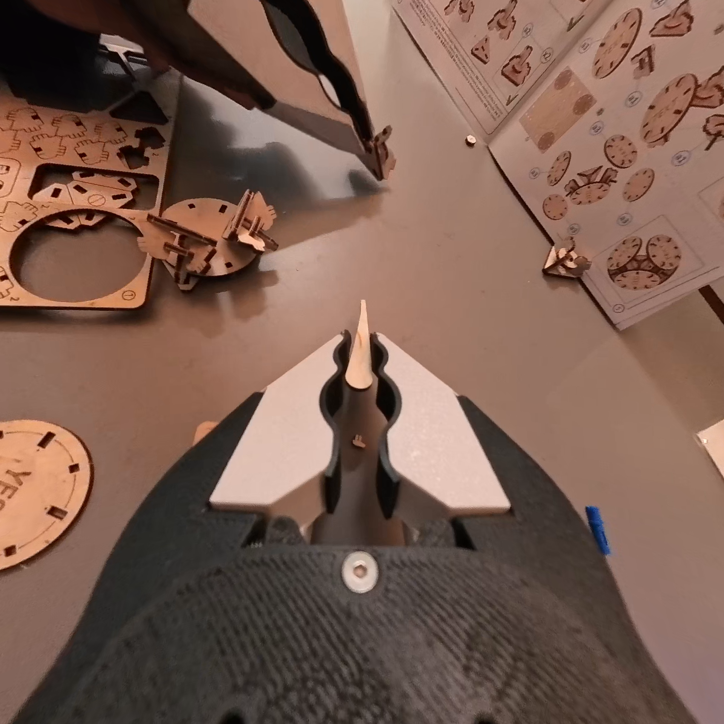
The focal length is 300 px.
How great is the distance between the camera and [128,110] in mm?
181

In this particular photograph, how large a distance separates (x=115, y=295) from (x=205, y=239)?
0.164ft

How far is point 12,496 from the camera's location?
115 millimetres

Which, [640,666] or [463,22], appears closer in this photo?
[640,666]

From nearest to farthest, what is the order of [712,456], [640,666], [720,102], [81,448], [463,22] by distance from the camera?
[640,666] → [81,448] → [720,102] → [712,456] → [463,22]

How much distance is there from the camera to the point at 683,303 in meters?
0.257

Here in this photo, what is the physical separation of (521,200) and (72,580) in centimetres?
34.6

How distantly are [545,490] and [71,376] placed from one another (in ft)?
0.597

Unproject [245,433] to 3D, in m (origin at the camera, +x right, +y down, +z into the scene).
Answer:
(-0.031, 0.019, 0.080)

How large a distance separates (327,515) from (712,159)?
0.935 ft

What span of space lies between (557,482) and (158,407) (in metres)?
0.215

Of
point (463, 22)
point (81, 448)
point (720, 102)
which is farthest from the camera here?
point (463, 22)

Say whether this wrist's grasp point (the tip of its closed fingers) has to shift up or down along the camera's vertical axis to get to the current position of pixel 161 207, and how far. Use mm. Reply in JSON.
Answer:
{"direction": "up", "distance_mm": 70}

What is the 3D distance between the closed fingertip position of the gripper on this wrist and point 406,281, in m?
0.063

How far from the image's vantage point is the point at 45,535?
11.3 cm

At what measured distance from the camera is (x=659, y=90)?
0.591 feet

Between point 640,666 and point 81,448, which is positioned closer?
point 640,666

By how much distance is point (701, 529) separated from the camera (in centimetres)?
18.9

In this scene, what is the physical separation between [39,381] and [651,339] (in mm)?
375

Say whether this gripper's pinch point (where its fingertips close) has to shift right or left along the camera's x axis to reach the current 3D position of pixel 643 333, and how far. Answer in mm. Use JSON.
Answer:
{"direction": "right", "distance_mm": 216}

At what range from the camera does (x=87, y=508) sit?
121 millimetres

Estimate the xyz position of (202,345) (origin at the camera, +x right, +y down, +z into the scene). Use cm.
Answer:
(-7.9, -0.8, 15.1)

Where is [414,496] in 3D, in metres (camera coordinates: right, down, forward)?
(0.012, 0.030, 0.068)

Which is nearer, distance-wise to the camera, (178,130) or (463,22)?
(178,130)

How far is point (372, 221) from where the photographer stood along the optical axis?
0.204 meters

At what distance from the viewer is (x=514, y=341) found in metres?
0.201

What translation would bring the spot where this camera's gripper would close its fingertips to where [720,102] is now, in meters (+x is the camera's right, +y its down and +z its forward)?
(0.195, -0.127, 0.013)
